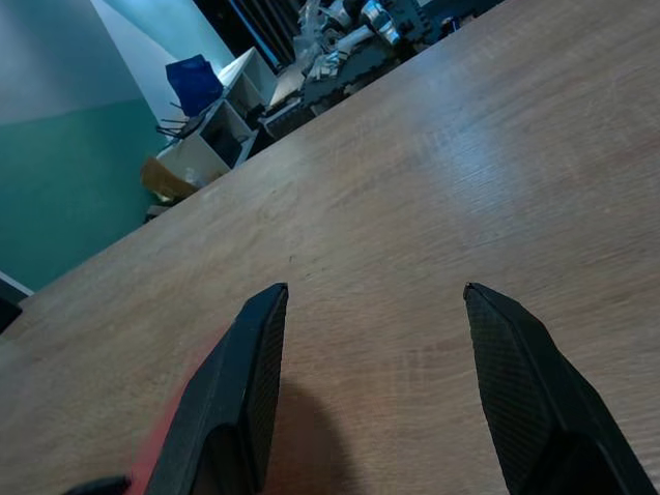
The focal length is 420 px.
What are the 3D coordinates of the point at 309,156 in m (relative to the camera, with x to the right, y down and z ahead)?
(-0.024, -0.103, 0.484)

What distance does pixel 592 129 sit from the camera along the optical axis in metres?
0.248

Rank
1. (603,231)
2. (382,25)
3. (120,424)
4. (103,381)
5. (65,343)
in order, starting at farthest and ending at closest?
(382,25) > (65,343) > (103,381) > (120,424) > (603,231)

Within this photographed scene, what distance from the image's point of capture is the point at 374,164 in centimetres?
37.9

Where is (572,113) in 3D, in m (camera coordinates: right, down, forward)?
(0.155, -0.086, 0.269)

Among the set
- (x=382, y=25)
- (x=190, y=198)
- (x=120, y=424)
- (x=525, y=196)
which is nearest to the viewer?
(x=525, y=196)

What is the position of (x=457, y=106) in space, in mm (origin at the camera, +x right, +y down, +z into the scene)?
(110, -122, 366)

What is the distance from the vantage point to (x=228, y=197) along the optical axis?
0.549m

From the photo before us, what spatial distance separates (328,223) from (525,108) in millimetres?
170

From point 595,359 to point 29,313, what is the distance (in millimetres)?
853

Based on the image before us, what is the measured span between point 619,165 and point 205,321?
310 mm

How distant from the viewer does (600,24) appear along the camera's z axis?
323 mm

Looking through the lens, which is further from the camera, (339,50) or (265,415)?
(339,50)

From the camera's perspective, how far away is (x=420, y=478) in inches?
6.47

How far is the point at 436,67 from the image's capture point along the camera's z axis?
44.9 centimetres

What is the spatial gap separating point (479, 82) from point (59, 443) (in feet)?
1.563

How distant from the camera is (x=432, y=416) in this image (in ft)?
0.591

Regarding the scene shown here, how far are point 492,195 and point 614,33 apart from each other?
0.546 feet

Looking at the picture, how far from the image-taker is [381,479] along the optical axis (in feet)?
0.569

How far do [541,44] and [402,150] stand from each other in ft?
0.477

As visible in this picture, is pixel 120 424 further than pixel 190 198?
No

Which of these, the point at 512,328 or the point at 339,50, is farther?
the point at 339,50

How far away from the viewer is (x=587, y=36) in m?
0.321
